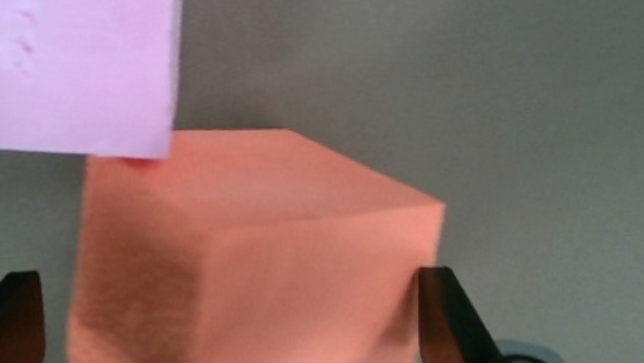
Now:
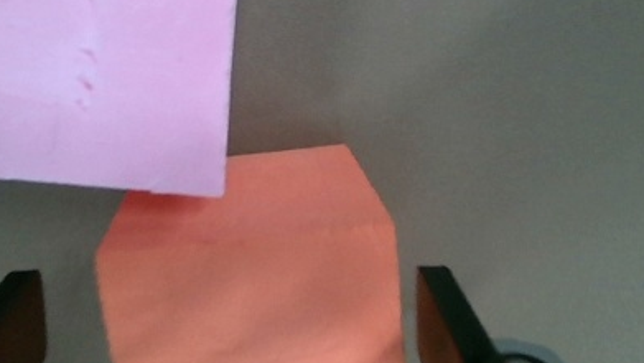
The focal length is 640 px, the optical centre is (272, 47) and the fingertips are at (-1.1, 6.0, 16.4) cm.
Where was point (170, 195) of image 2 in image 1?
[118, 163]
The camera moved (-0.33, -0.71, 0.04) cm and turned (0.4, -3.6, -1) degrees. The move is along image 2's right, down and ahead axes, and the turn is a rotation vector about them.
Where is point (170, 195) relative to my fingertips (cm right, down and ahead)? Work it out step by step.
Same point in image 1: (118, 163)
Lens distortion: small
Without the rotation = (118, 163) rotated by (-0.4, 3.6, 1) degrees = (158, 164)
Shift in y = 164 - 195 = -31 px
Pixels from centre = 164 - 47 = 117 px
Depth = (focal length * move down - pixels from centre * move ahead) / shift = (640 * (-0.71) - 117 * 0.04) / (-31) = (-454.4 - 4.68) / (-31) = -459.08 / (-31) = 14.8 cm
Right of the camera = (x - centre x) * depth / focal length = (170 - 272) * 14.8 / 640 = -2.4 cm
Down from the camera = (y - centre y) * depth / focal length = (195 - 47) * 14.8 / 640 = 3.4 cm
From the fingertips = (right, down, depth) - fingertips = (-2.4, 3.4, 14.8) - (-1.1, 6.0, 16.4) = (-1.3, -2.6, -1.6) cm
Would closing now pinch that exact spot? no
